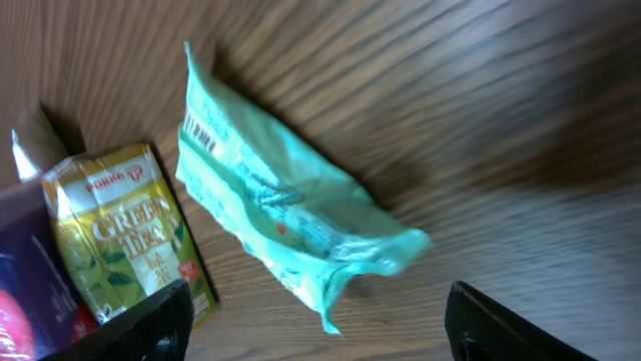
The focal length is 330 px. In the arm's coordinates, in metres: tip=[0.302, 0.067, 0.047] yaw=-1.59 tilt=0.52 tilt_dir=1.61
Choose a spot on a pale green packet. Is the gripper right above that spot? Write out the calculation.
Pale green packet: pixel (303, 217)
Spot straight below the gripper: (351, 252)
Offset right in the image ≈ -0.020 m
Offset up in the image ≈ 0.008 m
Image right, in the arm's axes = (cos(yaw), sin(yaw)) = (cos(-1.59), sin(-1.59)) = (-0.019, -1.000)
Image up, in the arm's axes = (-sin(yaw), cos(yaw)) = (1.000, -0.019)
Move = offset right × image right + offset up × image up = -0.020 × (-0.019, -1.000) + 0.008 × (1.000, -0.019) = (0.008, 0.020) m
Goal = tip + move = (0.302, 0.067) + (0.008, 0.020) = (0.310, 0.087) m
Distance to move = √(0.008² + 0.020²) = 0.022 m
Lined up (within 0.02 m)? 0.022 ≥ 0.02, so no
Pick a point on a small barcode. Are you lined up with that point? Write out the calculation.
Small barcode: pixel (192, 126)
Spot straight below the gripper: (351, 252)
Offset right in the image ≈ -0.081 m
Offset up in the image ≈ 0.031 m
Image right, in the arm's axes = (cos(yaw), sin(yaw)) = (cos(-1.59), sin(-1.59)) = (-0.019, -1.000)
Image up, in the arm's axes = (-sin(yaw), cos(yaw)) = (1.000, -0.019)
Move = offset right × image right + offset up × image up = -0.081 × (-0.019, -1.000) + 0.031 × (1.000, -0.019) = (0.033, 0.080) m
Goal = tip + move = (0.302, 0.067) + (0.033, 0.080) = (0.335, 0.147) m
Distance to move = √(0.033² + 0.080²) = 0.087 m
Lined up (within 0.02 m)? 0.087 ≥ 0.02, so no
